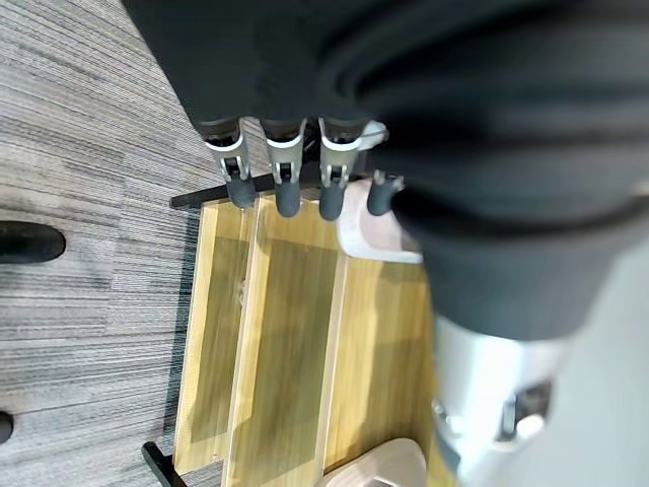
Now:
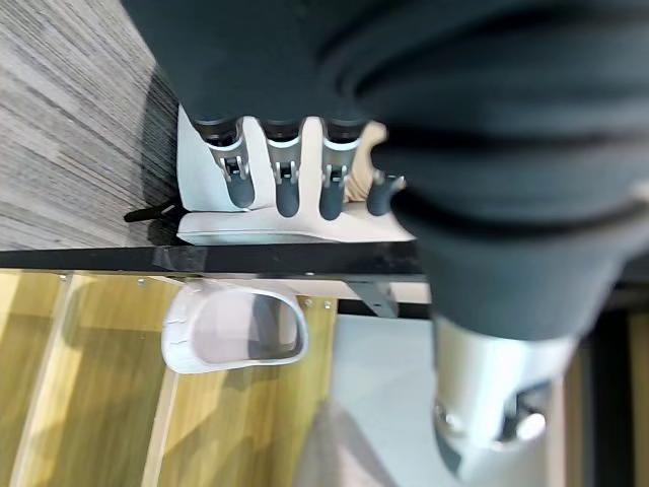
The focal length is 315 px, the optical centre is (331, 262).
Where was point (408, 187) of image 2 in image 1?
on the gripper
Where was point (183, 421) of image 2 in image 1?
[350, 299]
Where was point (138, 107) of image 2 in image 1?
hidden
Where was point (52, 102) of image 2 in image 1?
hidden
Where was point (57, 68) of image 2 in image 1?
hidden
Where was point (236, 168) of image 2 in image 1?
on the gripper
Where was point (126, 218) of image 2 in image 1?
hidden
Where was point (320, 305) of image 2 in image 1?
hidden
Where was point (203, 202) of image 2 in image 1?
hidden
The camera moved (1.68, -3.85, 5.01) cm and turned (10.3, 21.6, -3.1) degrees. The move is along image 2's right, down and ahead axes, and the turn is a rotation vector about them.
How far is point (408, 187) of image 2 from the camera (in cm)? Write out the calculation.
Same point in image 1: it moves with the camera, so can't triangulate
Depth by eye ≈ 7.0 cm
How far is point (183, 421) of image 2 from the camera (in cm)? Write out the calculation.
Same point in image 1: (350, 299)
Lens distortion: small
Without the rotation = (350, 299) rotated by (-10.3, -21.6, 3.1) degrees = (222, 360)
Parallax in y = 360 − 421 = -61 px
Pixels from centre = 360 − 262 = 98 px
Depth = (focal length × move down − pixels from centre × move ahead) / parallax = (315 × (-3.85) − 98 × 5.01) / (-61) = (-1212.75 − 490.98) / (-61) = -1703.73 / (-61) = 27.9 cm
